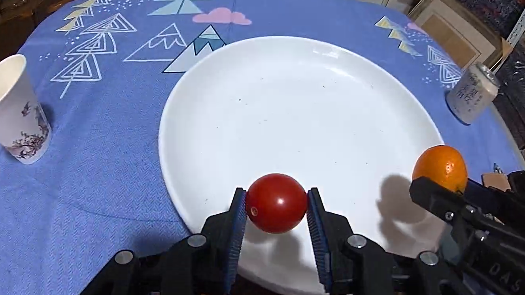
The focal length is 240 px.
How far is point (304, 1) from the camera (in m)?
0.412
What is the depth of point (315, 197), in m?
0.108
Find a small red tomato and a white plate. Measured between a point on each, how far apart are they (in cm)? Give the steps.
Small red tomato: pixel (276, 199), depth ≈ 10.4 cm
White plate: pixel (311, 111), depth ≈ 23.4 cm
Difference in the image plane ≈ 6.2 cm
Depth difference = 23.4 − 10.4 = 13.0 cm
Total distance = √(difference in the image plane² + depth difference²) = √(6.2² + 13.0²) = 14.4 cm
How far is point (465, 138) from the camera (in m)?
0.284
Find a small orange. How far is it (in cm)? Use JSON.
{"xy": [440, 163], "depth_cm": 13.3}
